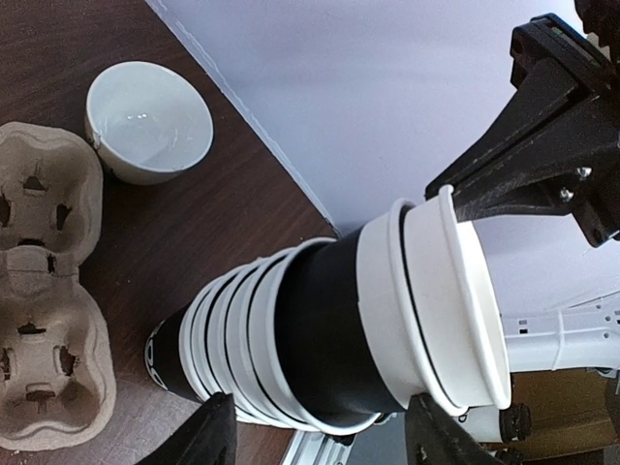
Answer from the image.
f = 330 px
<question>Write the position of the cardboard cup carrier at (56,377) relative to the camera as x, y, z, in metres, using the axes x right, y down, z forward.</question>
<answer>(-0.184, 0.095, 0.164)</answer>
